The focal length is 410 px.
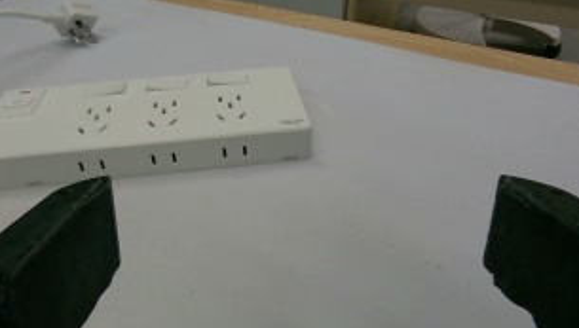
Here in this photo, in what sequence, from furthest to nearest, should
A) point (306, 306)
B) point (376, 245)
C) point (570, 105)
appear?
1. point (570, 105)
2. point (376, 245)
3. point (306, 306)

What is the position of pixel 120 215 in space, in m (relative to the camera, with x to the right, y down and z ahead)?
(-0.094, 0.029, 0.225)

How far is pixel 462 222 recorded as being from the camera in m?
0.225

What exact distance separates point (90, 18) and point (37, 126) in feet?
0.674

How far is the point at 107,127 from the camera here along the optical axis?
0.827ft

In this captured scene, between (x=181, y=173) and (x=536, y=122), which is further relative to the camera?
(x=536, y=122)

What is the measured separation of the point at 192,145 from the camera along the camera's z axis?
0.809ft

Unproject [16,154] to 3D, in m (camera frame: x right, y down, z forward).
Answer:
(-0.160, -0.006, 0.232)

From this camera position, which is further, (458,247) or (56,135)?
(56,135)

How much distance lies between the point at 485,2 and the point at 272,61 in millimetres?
1216

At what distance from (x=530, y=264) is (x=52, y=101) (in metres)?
0.295

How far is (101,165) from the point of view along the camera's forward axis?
0.244m

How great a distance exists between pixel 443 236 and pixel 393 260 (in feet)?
0.107

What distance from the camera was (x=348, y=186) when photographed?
24.6 centimetres

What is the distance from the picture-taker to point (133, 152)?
0.795ft

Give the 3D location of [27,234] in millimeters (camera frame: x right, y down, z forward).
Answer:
(-43, 12, 65)

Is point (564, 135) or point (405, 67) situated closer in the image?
point (564, 135)

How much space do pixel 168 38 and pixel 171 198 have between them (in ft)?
0.806

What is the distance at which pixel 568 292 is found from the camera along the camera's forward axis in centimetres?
7.5

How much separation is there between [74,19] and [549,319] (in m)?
0.447

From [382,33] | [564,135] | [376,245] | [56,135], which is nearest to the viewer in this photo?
[376,245]

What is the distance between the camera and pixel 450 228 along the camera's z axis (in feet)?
0.726

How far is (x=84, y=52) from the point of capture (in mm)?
400
